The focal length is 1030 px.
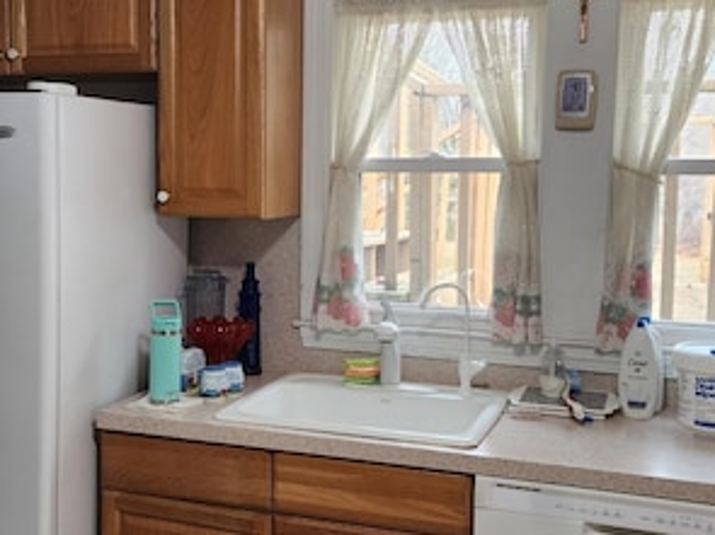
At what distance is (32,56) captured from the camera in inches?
105

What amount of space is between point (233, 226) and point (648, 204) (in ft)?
3.64

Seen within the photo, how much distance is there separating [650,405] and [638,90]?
77cm

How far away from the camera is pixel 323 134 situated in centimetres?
283

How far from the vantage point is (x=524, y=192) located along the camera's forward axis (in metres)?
2.71

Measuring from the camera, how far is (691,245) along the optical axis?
2.66 metres

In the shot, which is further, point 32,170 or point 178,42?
point 178,42

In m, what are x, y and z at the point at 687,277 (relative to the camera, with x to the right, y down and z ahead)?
(0.81, 0.02, 2.67)

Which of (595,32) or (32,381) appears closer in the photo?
(32,381)

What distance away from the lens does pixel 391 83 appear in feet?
9.12

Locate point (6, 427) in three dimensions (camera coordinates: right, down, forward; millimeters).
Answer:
(-789, 360, 2247)

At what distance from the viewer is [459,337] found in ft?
9.17

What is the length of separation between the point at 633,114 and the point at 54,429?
1.59m

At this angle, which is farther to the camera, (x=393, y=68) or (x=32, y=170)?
(x=393, y=68)

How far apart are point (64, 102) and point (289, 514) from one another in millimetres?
1052

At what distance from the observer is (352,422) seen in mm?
2735

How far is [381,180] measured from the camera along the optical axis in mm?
2861

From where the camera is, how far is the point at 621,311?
2669 millimetres

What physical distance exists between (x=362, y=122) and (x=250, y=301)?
59 cm

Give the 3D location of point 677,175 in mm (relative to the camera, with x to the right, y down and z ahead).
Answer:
(782, -228, 2648)

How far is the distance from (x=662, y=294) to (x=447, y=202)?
23.3 inches
